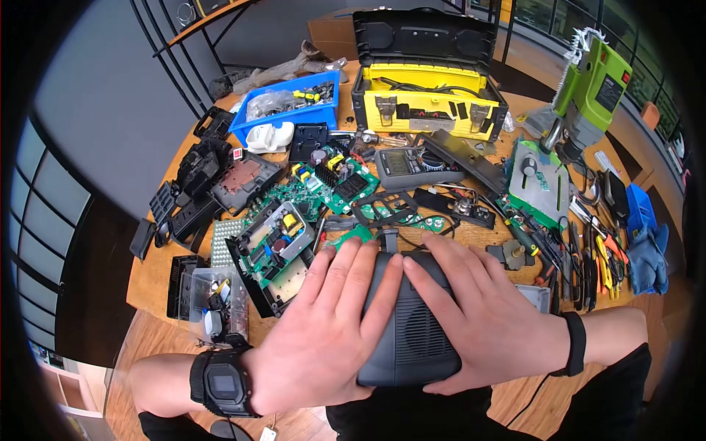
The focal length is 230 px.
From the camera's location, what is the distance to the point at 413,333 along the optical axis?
0.581 feet

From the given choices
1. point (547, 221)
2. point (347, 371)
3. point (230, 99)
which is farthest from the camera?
point (230, 99)

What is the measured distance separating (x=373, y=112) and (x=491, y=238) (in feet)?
1.20

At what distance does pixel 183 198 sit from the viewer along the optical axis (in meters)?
0.39

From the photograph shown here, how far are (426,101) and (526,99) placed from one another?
0.51 m

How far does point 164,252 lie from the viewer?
464 millimetres

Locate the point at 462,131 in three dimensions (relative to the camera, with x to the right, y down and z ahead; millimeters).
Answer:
(255, -227, 464)

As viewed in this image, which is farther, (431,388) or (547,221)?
(547,221)

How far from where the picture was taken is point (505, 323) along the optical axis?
14.0 cm

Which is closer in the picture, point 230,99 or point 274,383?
point 274,383

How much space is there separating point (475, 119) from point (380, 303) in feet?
1.52

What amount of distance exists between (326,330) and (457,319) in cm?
10.4

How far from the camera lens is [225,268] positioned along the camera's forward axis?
0.40 m

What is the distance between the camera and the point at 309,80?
1.913 ft

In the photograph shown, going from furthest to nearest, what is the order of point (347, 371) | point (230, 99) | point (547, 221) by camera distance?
1. point (230, 99)
2. point (547, 221)
3. point (347, 371)

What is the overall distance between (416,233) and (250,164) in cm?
41.4

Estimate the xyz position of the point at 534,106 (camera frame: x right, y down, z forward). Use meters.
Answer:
(0.628, -0.423, 0.517)

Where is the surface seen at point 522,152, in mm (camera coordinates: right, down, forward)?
(401, -179, 414)

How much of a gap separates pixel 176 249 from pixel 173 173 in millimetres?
331

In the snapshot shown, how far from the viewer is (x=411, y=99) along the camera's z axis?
41.6cm

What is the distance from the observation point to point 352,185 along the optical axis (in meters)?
0.43

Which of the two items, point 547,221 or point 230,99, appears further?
point 230,99

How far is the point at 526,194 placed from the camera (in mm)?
370
